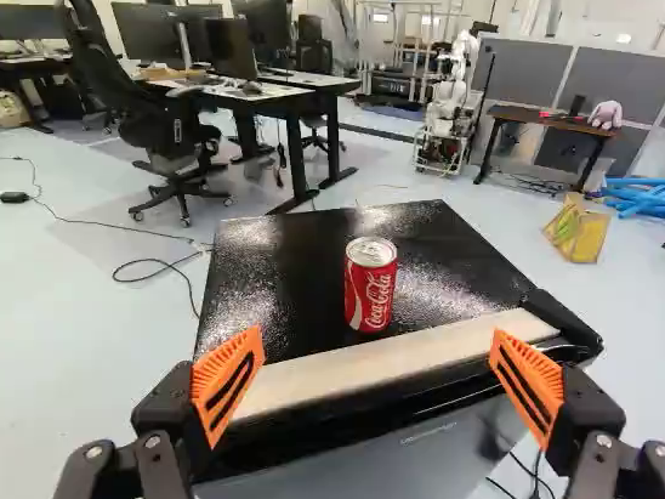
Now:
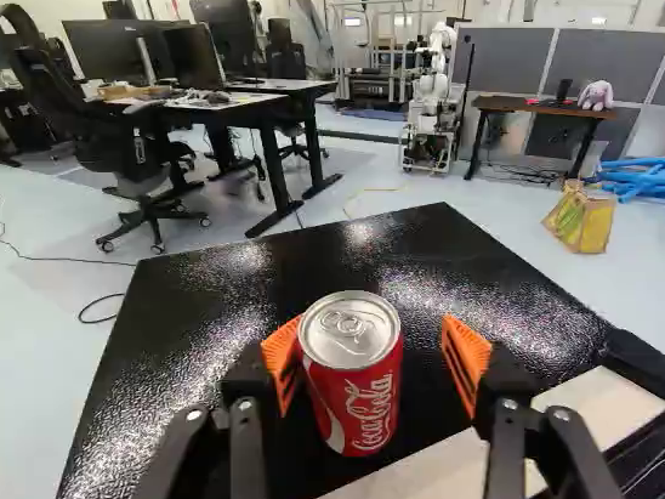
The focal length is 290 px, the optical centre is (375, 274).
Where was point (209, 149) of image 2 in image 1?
[234, 133]
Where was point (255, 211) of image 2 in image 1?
[274, 196]
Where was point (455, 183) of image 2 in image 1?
[464, 187]
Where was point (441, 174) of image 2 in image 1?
[451, 176]
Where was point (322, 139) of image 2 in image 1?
[341, 132]
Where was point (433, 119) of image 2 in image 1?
[449, 123]
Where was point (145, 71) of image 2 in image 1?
[182, 55]
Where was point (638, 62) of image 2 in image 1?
[651, 85]
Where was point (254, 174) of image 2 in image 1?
[275, 160]
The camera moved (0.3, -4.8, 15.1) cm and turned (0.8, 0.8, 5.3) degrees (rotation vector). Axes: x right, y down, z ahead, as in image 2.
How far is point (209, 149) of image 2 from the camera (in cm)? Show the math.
Match in image 1: (234, 133)
Lens distortion: small
Without the rotation = (234, 133) rotated by (-0.8, -0.8, -5.3) degrees = (218, 151)
Disparity in x = 218 - 209 = 9 px, too small to triangulate
Depth by eye: about 350.4 cm
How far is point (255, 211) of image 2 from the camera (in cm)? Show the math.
Match in image 1: (274, 196)
Lens distortion: small
Without the rotation = (274, 196) rotated by (-0.8, -0.8, -5.3) degrees = (263, 210)
Disparity in x = 263 - 255 = 8 px, too small to triangulate
Depth by eye: about 222.3 cm
